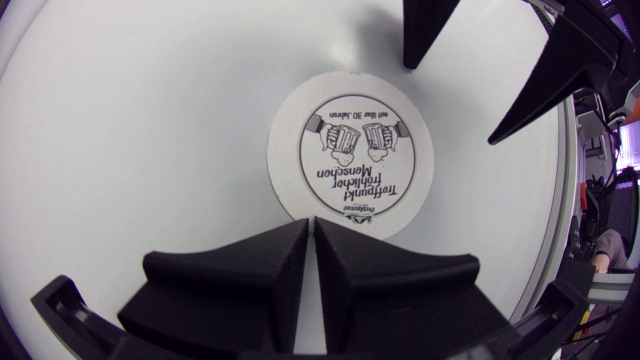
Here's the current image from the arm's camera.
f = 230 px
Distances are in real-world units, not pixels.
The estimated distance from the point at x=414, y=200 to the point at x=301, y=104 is 89mm.
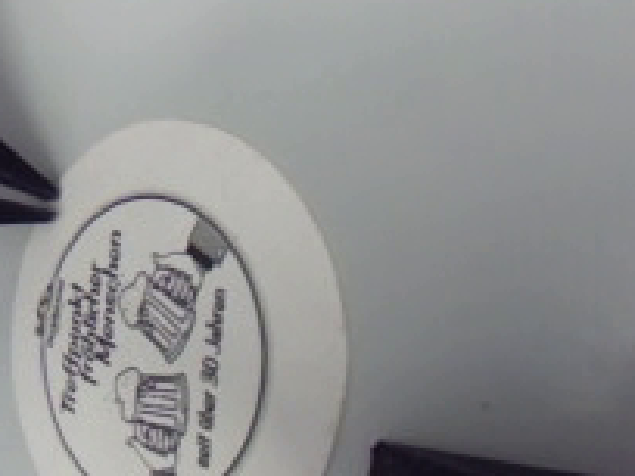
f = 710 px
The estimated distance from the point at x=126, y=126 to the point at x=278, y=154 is 43mm.
